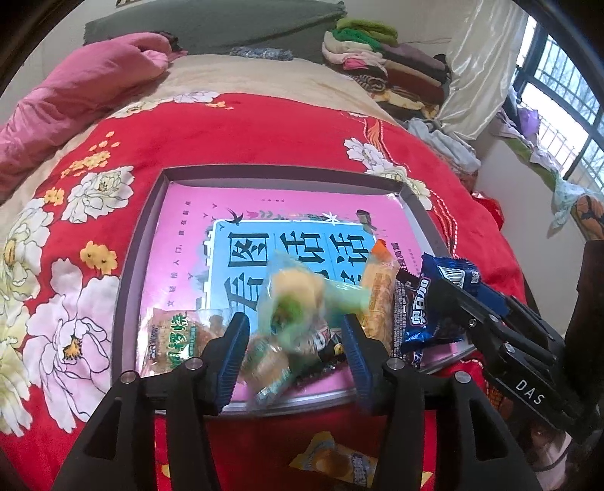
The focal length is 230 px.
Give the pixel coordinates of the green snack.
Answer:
[302, 298]

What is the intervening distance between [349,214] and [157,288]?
0.211 m

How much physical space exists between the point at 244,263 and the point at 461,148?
56.15 inches

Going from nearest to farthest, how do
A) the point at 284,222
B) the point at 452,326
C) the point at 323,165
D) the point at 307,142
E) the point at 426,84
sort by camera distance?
1. the point at 452,326
2. the point at 284,222
3. the point at 323,165
4. the point at 307,142
5. the point at 426,84

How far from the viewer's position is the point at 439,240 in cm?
23.1

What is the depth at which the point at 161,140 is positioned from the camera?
11.17 inches

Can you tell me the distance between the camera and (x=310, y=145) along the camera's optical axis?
1.142 feet

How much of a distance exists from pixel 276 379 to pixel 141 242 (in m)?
0.155

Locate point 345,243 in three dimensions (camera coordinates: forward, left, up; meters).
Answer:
(0.232, -0.048, 0.015)

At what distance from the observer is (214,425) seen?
0.382 feet

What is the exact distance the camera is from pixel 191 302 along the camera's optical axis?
16.9cm

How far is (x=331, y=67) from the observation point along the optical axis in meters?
1.258

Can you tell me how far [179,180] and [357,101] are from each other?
69.1 cm

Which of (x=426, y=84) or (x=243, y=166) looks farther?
(x=426, y=84)

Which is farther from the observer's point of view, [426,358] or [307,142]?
[307,142]

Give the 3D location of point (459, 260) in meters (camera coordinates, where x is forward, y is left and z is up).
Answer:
(0.150, -0.126, -0.001)

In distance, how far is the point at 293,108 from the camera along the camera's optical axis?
442 mm

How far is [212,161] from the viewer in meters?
0.278
